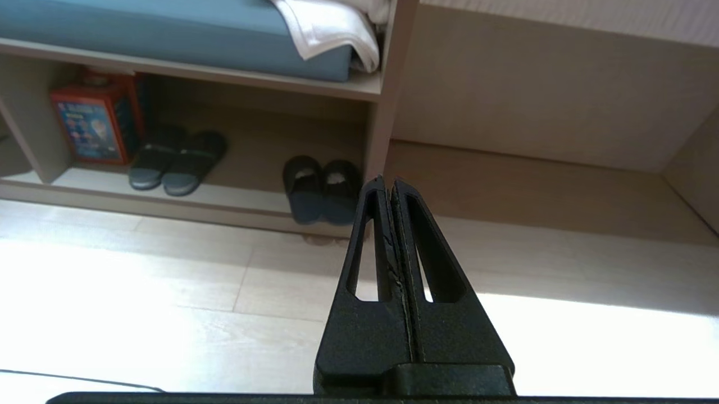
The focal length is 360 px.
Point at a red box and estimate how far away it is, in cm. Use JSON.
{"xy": [93, 107], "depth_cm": 87.9}
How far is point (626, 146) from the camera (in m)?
1.353
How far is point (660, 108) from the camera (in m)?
1.248
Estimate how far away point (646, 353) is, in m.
0.855
